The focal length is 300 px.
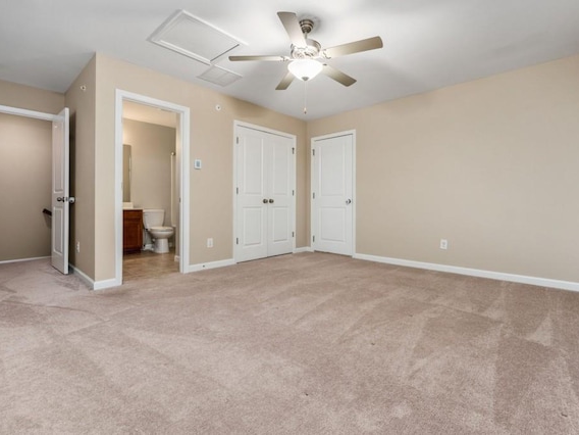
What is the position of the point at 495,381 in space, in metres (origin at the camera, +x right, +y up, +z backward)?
(1.04, -0.83, -1.48)

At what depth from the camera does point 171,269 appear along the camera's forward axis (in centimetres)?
406

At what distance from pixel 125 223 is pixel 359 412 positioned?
5100mm

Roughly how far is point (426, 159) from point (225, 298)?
3245mm

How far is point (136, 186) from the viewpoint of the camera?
5.69m

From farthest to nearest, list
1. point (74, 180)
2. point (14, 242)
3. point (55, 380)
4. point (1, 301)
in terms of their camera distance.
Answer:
point (14, 242) → point (74, 180) → point (1, 301) → point (55, 380)

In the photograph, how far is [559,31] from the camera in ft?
8.57

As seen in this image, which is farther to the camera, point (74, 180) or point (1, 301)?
point (74, 180)

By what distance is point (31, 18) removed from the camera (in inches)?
99.5

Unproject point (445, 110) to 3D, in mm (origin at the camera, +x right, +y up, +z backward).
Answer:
(2079, 1414, -3910)

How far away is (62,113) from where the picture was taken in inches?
146

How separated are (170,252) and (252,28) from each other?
13.5 ft

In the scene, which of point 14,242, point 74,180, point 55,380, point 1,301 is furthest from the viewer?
point 14,242

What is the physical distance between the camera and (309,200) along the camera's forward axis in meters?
5.61

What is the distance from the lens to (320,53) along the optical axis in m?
2.46

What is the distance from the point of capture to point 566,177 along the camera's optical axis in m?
3.08

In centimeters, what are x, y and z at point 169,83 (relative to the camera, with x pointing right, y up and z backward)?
(-147, 165, -365)

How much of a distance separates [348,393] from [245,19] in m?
2.81

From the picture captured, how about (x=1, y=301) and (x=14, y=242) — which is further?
(x=14, y=242)

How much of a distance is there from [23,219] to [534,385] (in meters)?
6.23

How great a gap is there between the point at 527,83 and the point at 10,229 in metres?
7.18

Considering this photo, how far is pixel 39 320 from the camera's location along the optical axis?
2.26 metres

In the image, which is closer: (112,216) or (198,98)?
(112,216)
